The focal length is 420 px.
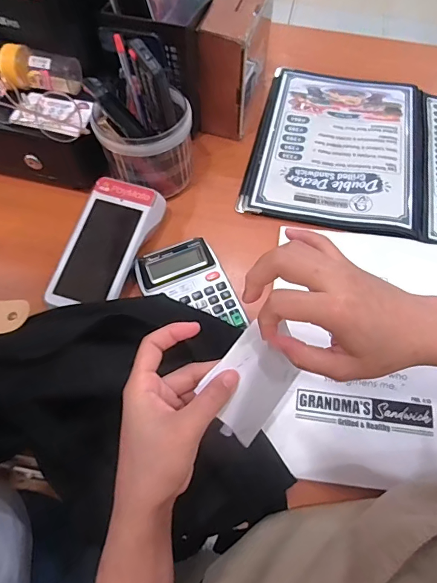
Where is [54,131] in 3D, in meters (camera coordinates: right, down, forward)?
(-0.186, -0.186, 0.491)

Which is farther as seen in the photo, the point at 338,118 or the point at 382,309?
the point at 338,118

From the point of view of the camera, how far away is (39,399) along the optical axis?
39.3 cm

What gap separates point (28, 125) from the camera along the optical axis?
1.628 ft

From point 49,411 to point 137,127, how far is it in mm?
299

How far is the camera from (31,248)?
21.20 inches

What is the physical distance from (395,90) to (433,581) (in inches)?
26.32

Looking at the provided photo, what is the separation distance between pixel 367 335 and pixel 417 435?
0.724ft

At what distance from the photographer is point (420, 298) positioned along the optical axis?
0.27m

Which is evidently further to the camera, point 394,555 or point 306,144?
point 306,144

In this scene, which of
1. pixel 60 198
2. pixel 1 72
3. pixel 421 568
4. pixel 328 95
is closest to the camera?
pixel 421 568

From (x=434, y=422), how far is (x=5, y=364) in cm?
41.9

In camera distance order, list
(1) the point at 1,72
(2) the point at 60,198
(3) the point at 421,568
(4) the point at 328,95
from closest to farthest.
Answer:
(3) the point at 421,568 → (1) the point at 1,72 → (2) the point at 60,198 → (4) the point at 328,95

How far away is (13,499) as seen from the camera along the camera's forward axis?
1.566ft

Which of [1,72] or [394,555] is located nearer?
[394,555]

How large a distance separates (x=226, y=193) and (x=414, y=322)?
1.191 feet

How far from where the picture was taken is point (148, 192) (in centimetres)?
50.0

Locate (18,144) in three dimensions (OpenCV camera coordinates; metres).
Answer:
(-0.245, -0.184, 0.532)

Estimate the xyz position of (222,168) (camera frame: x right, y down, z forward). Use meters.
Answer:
(0.007, -0.177, 0.590)

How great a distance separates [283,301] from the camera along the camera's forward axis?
0.839ft

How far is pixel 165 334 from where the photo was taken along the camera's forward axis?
0.32 metres

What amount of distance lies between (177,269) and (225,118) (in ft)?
0.83

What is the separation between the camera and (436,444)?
39.5 cm
